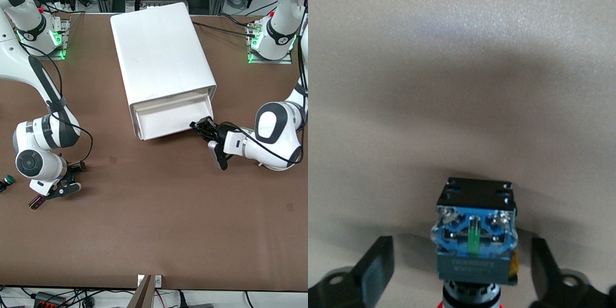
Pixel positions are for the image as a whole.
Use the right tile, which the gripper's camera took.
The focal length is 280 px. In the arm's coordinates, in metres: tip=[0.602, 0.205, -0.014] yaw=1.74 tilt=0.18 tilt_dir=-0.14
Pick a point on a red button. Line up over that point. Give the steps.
Red button: at (475, 242)
Where the gripper would land: (464, 247)
Offset right in the picture ≈ 0.009 m
Offset up in the picture ≈ 0.031 m
Picture right, in the arm's axes = (cos(yaw), sin(yaw)) = (cos(1.74), sin(1.74)) = (-0.168, 0.986)
Picture up, in the arm's axes = (-sin(yaw), cos(yaw)) = (-0.986, -0.168)
Move = offset right × picture right + offset up × picture up = 0.009 × (-0.168, 0.986) + 0.031 × (-0.986, -0.168) = (-0.032, 0.004) m
Goal = tip + move = (0.602, 0.205) + (-0.032, 0.004) = (0.570, 0.209) m
Distance to move = √((-0.032)² + 0.004²) = 0.032 m
Already lined up (within 0.02 m)? 0.032 ≥ 0.02, so no
